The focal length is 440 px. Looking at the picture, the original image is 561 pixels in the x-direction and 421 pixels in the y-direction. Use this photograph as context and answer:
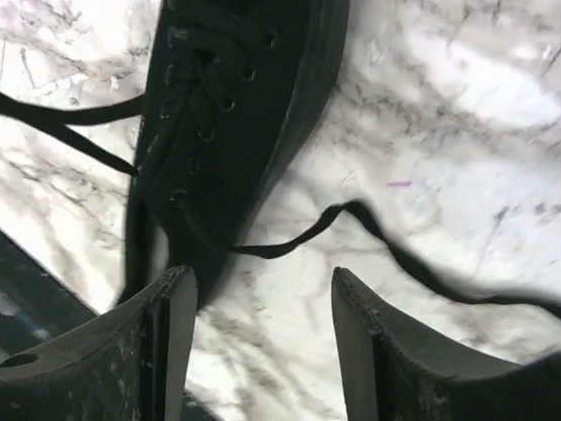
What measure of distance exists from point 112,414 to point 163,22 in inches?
6.86

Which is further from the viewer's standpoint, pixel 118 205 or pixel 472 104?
pixel 118 205

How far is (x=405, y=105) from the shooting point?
8.36 inches

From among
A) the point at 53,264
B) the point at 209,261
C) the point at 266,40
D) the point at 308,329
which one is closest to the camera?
the point at 266,40

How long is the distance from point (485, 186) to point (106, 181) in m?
0.24

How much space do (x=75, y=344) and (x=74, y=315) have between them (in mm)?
316

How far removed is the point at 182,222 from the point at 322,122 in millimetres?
91

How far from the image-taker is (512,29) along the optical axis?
7.36 inches

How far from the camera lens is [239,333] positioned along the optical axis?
0.30 meters

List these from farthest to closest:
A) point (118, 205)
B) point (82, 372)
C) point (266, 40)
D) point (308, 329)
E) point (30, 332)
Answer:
point (30, 332) > point (118, 205) > point (308, 329) > point (266, 40) > point (82, 372)

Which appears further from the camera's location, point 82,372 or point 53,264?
point 53,264

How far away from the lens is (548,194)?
0.659 ft

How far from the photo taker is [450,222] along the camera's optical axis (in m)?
0.22

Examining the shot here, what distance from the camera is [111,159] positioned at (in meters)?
0.29

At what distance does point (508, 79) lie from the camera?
0.633 feet

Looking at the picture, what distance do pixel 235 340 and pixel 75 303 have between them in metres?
0.15

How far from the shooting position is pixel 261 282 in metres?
0.28

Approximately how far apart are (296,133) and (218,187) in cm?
4.9

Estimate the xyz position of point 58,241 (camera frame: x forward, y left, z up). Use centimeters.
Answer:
(33.8, 17.3, -2.4)

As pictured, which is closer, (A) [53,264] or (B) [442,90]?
(B) [442,90]

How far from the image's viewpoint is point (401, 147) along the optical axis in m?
0.22

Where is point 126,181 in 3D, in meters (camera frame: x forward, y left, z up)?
(0.294, 0.104, 0.019)

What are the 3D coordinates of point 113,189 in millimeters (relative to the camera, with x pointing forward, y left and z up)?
(300, 115, 14)
